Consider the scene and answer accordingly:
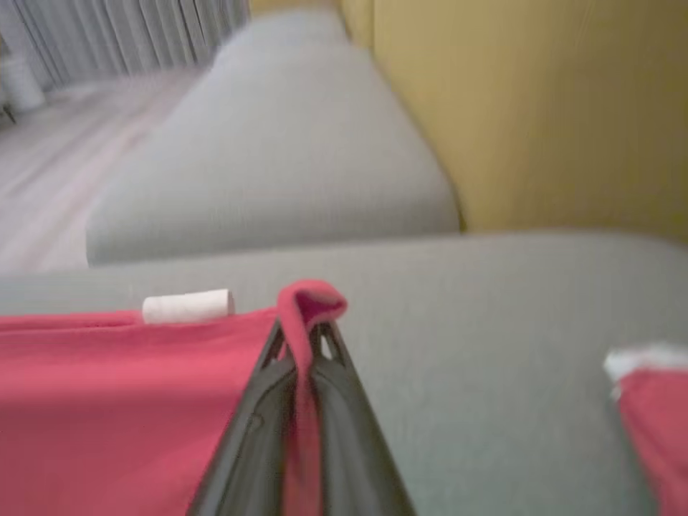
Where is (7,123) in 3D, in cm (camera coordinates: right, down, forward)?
(-237.4, -97.0, 224.5)

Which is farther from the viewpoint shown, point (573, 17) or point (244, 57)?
point (244, 57)

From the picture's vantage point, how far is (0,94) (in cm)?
207.6

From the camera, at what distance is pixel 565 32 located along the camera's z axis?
345 millimetres

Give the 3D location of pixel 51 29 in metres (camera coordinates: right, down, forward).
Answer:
(-2.447, -1.945, 2.748)

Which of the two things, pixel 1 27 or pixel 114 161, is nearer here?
pixel 114 161

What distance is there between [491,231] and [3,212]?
1704mm

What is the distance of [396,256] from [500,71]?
0.841 feet

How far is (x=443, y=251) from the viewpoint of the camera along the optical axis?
1.128 ft

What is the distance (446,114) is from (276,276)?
427 mm

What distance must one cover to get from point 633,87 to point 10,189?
2.03 m

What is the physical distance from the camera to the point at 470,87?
0.50 meters

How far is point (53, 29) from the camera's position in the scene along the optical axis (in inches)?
108.49

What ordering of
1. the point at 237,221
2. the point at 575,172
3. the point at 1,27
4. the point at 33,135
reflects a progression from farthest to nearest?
the point at 1,27 > the point at 33,135 > the point at 237,221 > the point at 575,172

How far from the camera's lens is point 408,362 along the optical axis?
0.23 meters

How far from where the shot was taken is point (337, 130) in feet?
2.00

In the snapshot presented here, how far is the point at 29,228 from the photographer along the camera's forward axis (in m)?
1.12

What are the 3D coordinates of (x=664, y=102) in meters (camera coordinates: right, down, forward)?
(0.288, -0.140, 0.350)

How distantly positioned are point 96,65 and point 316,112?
11.269ft

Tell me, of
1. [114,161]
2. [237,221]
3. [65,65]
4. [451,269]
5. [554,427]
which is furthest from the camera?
[65,65]

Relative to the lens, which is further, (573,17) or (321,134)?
(321,134)

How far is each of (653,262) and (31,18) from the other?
13.812 feet

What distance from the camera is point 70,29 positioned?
2.78 metres
